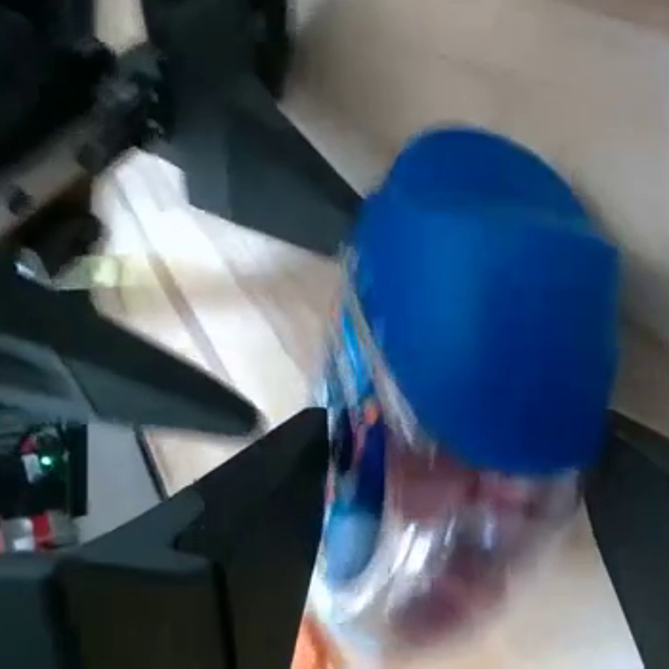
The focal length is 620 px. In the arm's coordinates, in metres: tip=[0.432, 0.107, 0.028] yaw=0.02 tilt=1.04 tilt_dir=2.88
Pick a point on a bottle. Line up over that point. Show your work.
Bottle: pixel (467, 421)
Going straight down, the gripper lands at: (457, 436)
Offset right in the image ≈ 0.018 m
Offset up in the image ≈ 0.009 m
Image right, in the arm's axes = (cos(yaw), sin(yaw)) = (cos(0.02), sin(0.02)) = (1.000, 0.020)
Image up, in the arm's axes = (-sin(yaw), cos(yaw)) = (-0.020, 1.000)
Move = offset right · image right + offset up · image up = 0.018 · (1.000, 0.020) + 0.009 · (-0.020, 1.000) = (0.018, 0.009) m
Goal = tip + move = (0.432, 0.107) + (0.018, 0.009) = (0.450, 0.116) m
Distance to move = √(0.018² + 0.009²) = 0.02012 m
Lined up before the move (within 0.02 m)? 0.02012 ≥ 0.02, so no
